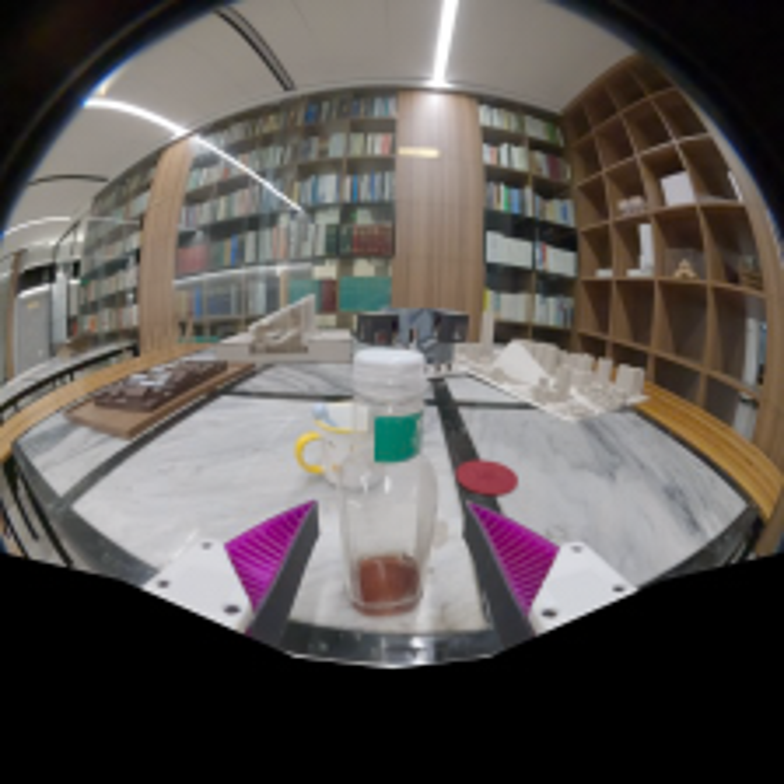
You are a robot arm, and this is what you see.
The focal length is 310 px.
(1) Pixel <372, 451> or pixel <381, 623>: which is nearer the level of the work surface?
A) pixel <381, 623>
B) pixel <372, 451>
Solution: A) pixel <381, 623>
